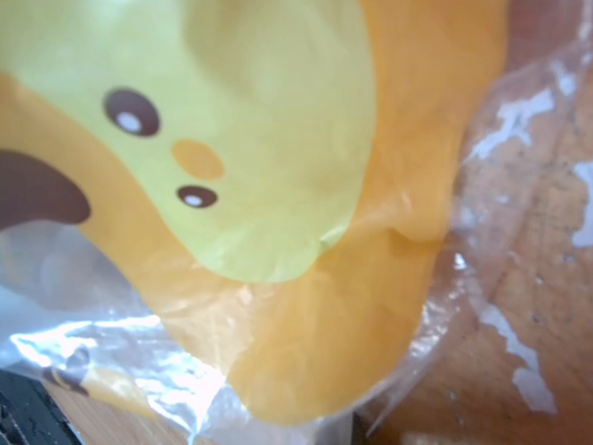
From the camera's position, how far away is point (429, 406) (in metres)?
0.081

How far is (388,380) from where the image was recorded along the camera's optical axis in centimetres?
8.4

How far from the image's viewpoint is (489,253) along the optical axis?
2.71 inches

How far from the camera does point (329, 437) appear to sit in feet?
0.270

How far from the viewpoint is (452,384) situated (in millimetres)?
77

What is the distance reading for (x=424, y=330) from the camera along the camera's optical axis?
0.078 m

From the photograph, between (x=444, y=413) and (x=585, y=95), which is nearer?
(x=585, y=95)

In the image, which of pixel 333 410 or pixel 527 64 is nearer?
pixel 527 64

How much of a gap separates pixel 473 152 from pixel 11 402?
1.096 ft

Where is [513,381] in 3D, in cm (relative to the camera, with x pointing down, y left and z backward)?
(3.3, -4.9, -6.9)

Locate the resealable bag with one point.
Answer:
(102, 311)

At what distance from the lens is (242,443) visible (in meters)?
0.113

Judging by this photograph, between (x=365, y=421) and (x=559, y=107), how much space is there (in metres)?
0.084

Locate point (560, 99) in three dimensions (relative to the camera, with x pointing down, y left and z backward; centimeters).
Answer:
(-2.1, -4.9, -5.8)

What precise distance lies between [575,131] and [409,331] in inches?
2.04

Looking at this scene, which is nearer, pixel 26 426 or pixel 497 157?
pixel 497 157

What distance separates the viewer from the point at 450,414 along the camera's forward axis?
7.9 cm
